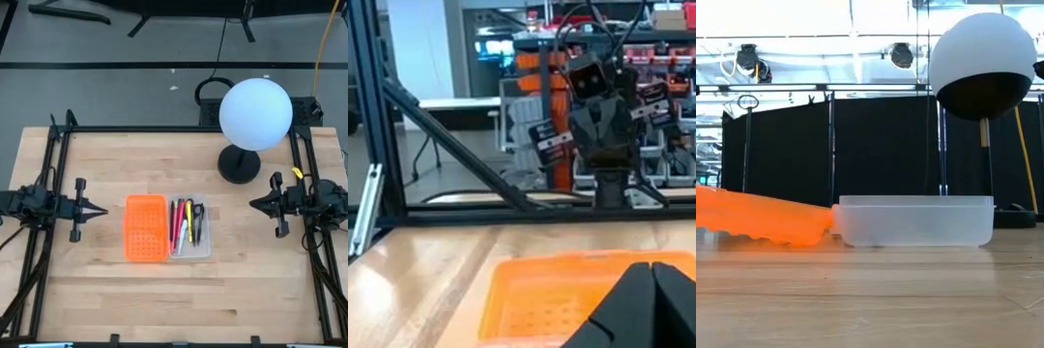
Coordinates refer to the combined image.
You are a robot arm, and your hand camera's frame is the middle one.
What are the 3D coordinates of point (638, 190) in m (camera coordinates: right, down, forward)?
(0.192, 0.027, 0.743)

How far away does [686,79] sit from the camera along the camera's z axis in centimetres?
212.5

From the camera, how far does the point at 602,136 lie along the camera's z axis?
546 millimetres

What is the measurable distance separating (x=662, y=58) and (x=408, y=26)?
3.307 metres

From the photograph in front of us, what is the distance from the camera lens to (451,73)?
485.2cm

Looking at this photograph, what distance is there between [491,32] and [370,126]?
13.592 ft

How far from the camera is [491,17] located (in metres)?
4.709

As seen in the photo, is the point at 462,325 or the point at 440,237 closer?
the point at 462,325

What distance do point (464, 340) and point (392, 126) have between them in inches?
16.16

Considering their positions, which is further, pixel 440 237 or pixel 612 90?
pixel 440 237

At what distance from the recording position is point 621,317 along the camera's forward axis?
0.073m

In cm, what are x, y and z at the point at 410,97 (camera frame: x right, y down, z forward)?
(-16.2, -11.3, 73.8)

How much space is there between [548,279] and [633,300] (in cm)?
46.9

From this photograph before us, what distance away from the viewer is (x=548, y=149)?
0.602 meters

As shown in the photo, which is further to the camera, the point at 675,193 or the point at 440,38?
the point at 440,38

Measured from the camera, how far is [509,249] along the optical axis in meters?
0.652

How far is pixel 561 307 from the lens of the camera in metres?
0.475
